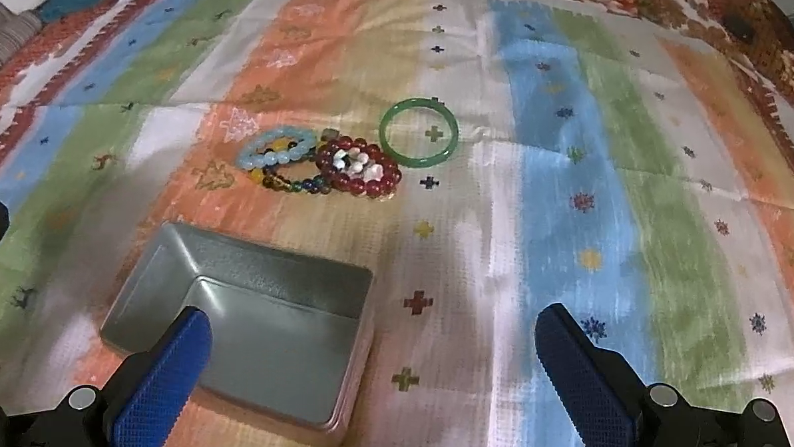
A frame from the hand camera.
Estimate how far from the lens the metal tin is. Use cm. Just the number. Answer: 26.3
Could you tell me the width of the jewelry at x=438, y=106? Use cm. Just the number. Answer: 7.4
